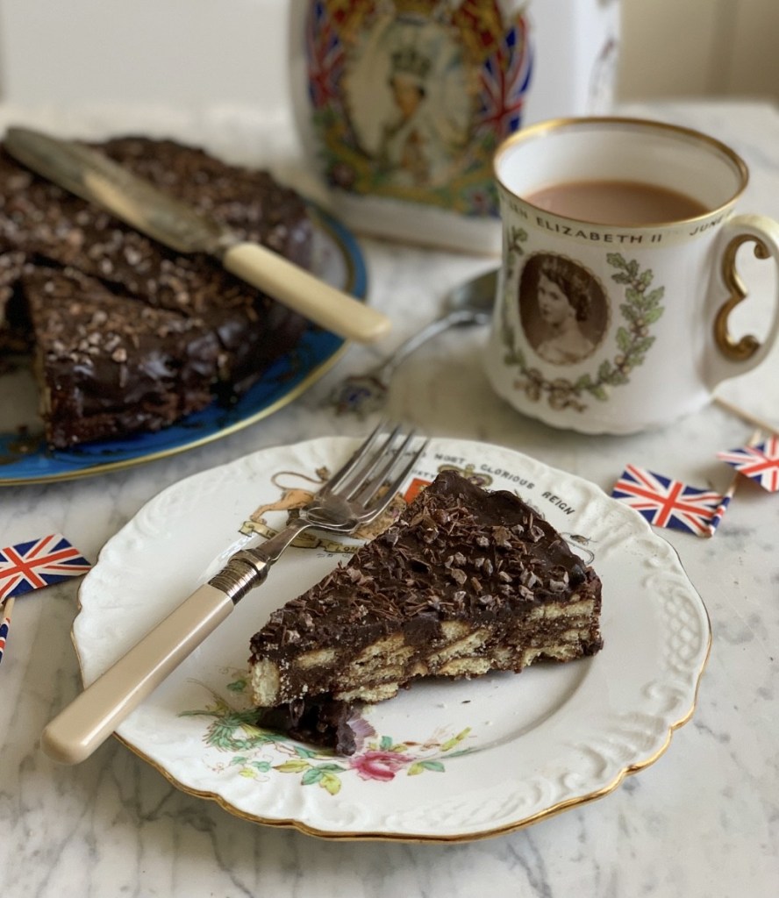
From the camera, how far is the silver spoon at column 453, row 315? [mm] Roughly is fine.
Its depth is about 604 mm.
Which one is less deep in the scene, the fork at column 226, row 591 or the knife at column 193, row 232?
Looks like the fork.
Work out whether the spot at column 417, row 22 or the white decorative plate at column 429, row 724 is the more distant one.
Looks like the spot at column 417, row 22.
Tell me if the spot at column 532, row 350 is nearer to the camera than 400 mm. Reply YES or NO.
NO
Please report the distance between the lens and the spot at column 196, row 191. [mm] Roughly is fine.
That's 616 mm.
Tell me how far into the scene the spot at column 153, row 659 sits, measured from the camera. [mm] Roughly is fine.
Roughly 421 mm from the viewpoint.
